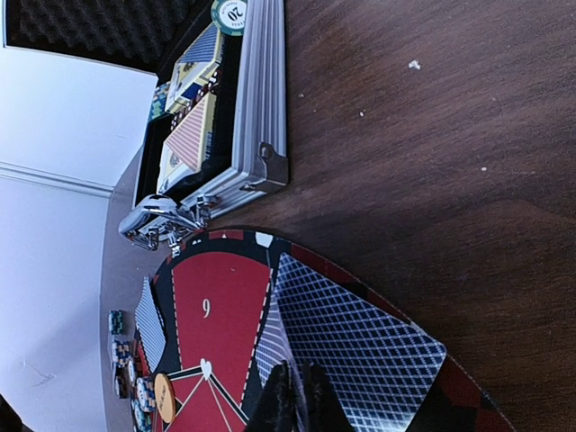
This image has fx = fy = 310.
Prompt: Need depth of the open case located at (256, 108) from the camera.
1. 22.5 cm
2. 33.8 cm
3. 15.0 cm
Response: 3

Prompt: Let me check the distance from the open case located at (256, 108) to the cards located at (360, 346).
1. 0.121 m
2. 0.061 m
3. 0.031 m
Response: 1

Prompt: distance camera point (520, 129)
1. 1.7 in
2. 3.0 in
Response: 2

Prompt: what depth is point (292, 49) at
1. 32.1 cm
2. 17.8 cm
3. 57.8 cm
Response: 2

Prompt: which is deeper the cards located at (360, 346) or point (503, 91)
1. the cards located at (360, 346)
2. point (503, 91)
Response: 1

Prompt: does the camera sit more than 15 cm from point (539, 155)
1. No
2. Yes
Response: 1

